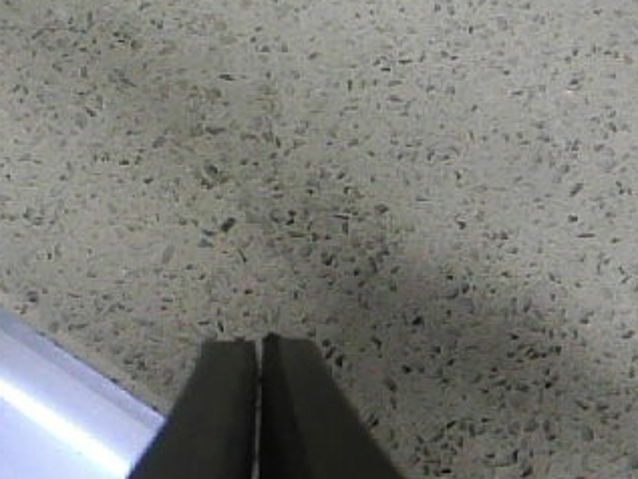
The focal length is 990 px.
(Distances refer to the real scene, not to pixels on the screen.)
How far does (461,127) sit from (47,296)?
10.4 centimetres

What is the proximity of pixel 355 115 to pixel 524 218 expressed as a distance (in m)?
0.05

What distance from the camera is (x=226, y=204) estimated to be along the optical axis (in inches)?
8.85

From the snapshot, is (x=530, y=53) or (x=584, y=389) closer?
(x=584, y=389)

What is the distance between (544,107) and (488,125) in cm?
1.5

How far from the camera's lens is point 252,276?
219mm

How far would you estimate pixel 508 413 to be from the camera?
0.700 ft

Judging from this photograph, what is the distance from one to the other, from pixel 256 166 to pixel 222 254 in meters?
0.02

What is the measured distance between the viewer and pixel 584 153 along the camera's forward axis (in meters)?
0.24

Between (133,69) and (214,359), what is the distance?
144 mm

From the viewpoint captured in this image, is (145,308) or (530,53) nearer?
(145,308)

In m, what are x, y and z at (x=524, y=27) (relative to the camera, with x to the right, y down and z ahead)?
(0.051, -0.053, 0.250)

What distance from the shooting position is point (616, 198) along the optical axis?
234mm

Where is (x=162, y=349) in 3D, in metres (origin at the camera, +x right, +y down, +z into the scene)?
(-0.033, 0.023, 0.211)

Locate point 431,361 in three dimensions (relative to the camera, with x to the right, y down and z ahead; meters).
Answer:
(0.024, 0.026, 0.216)

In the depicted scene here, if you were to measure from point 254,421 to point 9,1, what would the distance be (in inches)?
7.04

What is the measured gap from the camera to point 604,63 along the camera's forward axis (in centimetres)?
24.8

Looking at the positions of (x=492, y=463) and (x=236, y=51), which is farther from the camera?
(x=236, y=51)

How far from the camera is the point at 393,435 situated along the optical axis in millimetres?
210

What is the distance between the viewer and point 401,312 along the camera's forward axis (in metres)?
0.22

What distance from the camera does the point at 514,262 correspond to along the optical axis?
0.741 feet
